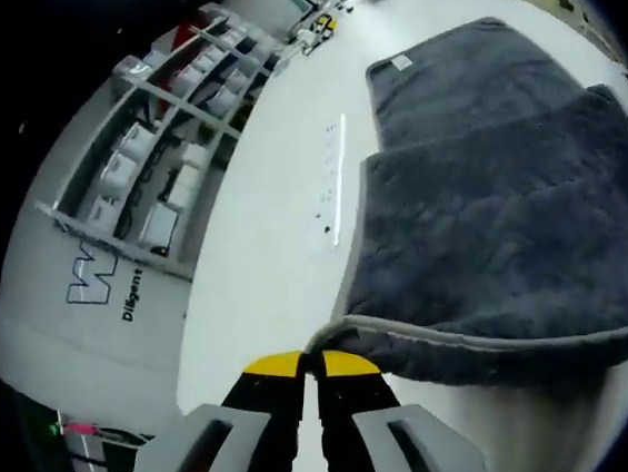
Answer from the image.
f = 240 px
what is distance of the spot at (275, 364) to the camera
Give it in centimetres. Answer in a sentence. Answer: It's 8.5 cm away.
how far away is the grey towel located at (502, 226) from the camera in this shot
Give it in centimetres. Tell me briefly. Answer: Maybe 15.0 cm.
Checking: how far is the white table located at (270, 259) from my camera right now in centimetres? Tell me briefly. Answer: Close to 40.7 cm.
